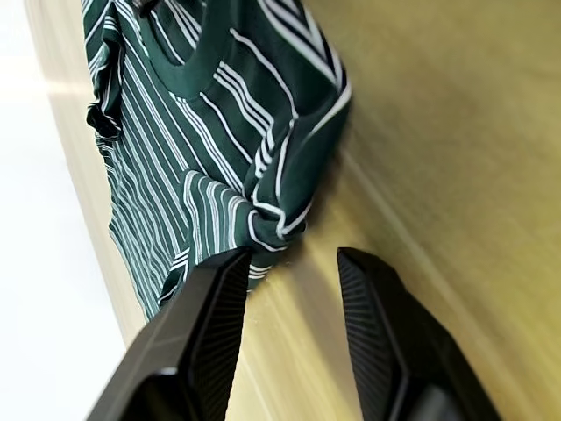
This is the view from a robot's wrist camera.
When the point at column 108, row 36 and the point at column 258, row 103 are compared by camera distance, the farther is the point at column 108, row 36.
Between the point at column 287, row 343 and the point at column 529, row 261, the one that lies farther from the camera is the point at column 287, row 343.
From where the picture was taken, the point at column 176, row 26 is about 14.4 cm away.
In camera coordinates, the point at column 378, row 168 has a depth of 8.3 cm.
